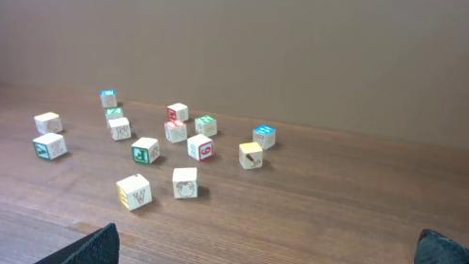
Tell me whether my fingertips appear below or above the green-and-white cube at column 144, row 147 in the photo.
below
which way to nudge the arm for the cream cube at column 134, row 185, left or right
left
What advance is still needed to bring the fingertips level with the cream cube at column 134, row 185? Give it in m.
0.248 meters
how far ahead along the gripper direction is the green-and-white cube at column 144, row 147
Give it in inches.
13.7 inches
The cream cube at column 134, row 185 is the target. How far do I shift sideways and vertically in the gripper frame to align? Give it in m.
left by 0.168 meters / down by 0.150 meters
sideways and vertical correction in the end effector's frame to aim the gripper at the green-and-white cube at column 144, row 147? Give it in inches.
left by 7.6 inches / down by 5.9 inches
